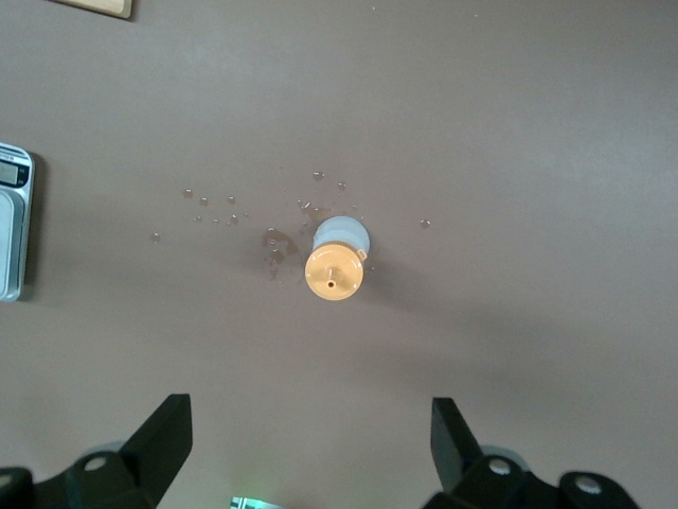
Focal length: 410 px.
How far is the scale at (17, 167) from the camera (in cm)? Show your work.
Physical size ≈ 19.5 cm
Opposite edges: (16, 147), (16, 298)
Size in pixels = 298 − 147 = 151 px
Depth = focal length × physical size ÷ size in pixels = 410 × 19.5 ÷ 151 = 52.9 cm
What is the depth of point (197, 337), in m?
0.564
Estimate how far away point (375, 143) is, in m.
0.501
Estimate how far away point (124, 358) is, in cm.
57.5
